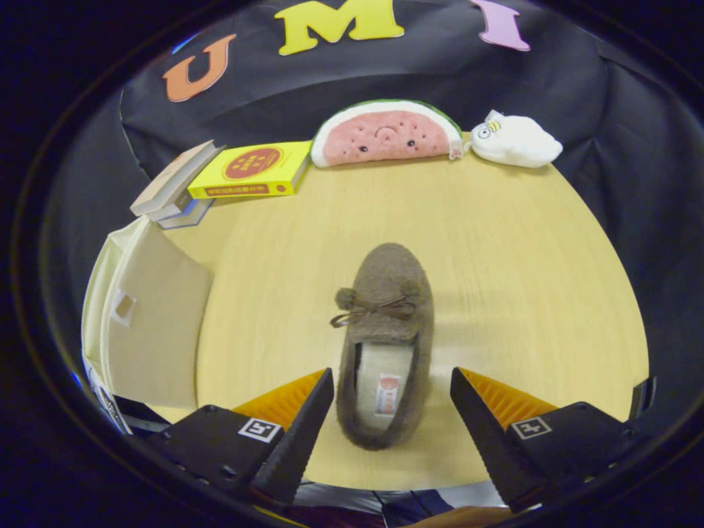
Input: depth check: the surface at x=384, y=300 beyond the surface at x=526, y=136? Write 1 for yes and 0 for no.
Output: 0
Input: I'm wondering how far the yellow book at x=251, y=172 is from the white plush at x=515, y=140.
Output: Roughly 53.9 cm
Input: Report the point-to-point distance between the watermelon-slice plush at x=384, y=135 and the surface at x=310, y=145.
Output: Roughly 16.5 cm
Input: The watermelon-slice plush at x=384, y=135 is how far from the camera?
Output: Roughly 38.2 cm
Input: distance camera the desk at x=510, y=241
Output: Roughly 29.3 cm
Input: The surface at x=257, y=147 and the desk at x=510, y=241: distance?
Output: Roughly 60.7 cm
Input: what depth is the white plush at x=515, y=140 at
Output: Roughly 31.6 cm
